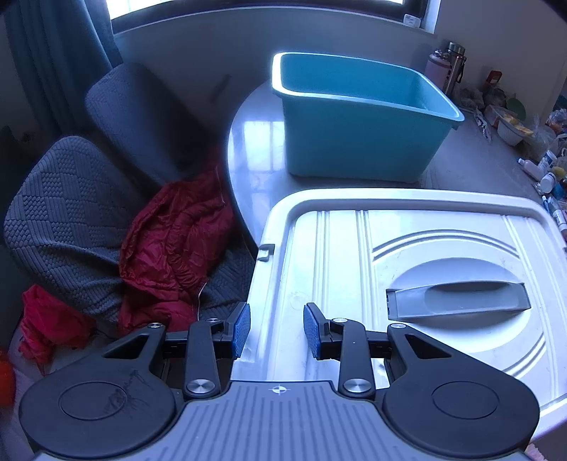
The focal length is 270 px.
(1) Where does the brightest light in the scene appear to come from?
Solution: The window at the top.
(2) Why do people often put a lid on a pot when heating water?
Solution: A lid keeps heat and steam in, so the water boils faster.
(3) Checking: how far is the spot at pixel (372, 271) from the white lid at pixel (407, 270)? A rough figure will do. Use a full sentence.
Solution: The direct distance between the spot at pixel (372, 271) and the white lid at pixel (407, 270) works out to 27 mm.
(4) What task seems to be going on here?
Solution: The gripper seems to be handling a large white lid beside an open teal box.
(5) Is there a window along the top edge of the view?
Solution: Yes, partly visible.
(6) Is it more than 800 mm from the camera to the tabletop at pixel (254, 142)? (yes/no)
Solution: no
